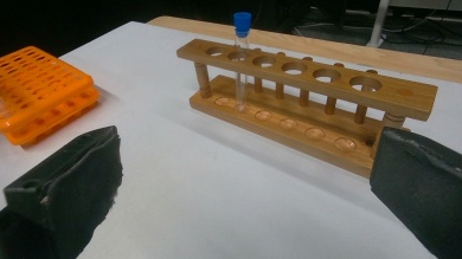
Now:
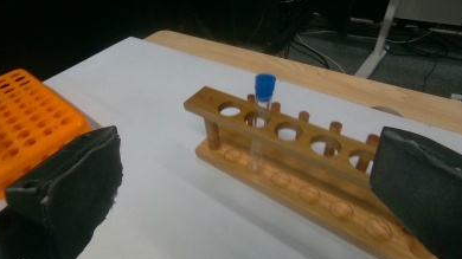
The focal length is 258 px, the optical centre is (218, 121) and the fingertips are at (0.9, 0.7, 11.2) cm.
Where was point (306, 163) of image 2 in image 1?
[286, 101]
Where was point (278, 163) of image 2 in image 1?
[262, 104]
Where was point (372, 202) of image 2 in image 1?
[343, 126]
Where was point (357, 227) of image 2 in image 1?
[327, 144]
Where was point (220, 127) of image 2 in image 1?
[211, 79]
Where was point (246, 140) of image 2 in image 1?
[235, 90]
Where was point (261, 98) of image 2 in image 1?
[239, 33]
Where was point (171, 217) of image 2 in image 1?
[167, 151]
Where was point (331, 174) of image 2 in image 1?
[307, 109]
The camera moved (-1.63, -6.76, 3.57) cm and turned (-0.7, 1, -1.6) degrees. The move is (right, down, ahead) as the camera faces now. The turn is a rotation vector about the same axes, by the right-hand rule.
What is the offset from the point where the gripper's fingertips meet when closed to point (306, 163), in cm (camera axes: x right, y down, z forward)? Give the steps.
Match in image 1: (286, 101)
Lens distortion: small
Corrected for the turn = (286, 101) rotated by (0.7, -1, 1.6) degrees = (282, 100)
Parallax in y = 100 - 163 = -63 px
Pixels from centre = 100 - 121 = -21 px
Depth = (focal length * move down - pixels from centre * move ahead) / parallax = (258 * (-6.76) - (-21) * 3.57) / (-63) = (-1744.08 - (-74.97)) / (-63) = -1669.11 / (-63) = 26.5 cm
Right of the camera = (x - centre x) * depth / focal length = (306 - 218) * 26.5 / 258 = 9.0 cm
Down from the camera = (y - centre y) * depth / focal length = (163 - 121) * 26.5 / 258 = 4.3 cm
Offset = (right, down, depth) - fingertips = (9.0, 4.3, 26.5) - (0.9, 0.7, 11.2) = (8.1, 3.6, 15.3) cm
If I closed now, would that point be between the fingertips? no
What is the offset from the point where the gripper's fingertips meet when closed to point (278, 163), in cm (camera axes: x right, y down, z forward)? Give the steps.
Match in image 1: (262, 104)
Lens distortion: small
Corrected for the turn = (262, 104) rotated by (0.7, -1, 1.6) degrees = (258, 102)
Parallax in y = 102 - 163 = -61 px
Pixels from centre = 102 - 121 = -19 px
Depth = (focal length * move down - pixels from centre * move ahead) / parallax = (258 * (-6.76) - (-19) * 3.57) / (-61) = (-1744.08 - (-67.83)) / (-61) = -1676.25 / (-61) = 27.5 cm
Right of the camera = (x - centre x) * depth / focal length = (278 - 218) * 27.5 / 258 = 6.4 cm
Down from the camera = (y - centre y) * depth / focal length = (163 - 121) * 27.5 / 258 = 4.5 cm
Offset = (right, down, depth) - fingertips = (6.4, 4.5, 27.5) - (0.9, 0.7, 11.2) = (5.5, 3.8, 16.3) cm
If I closed now, would that point be between the fingertips? no
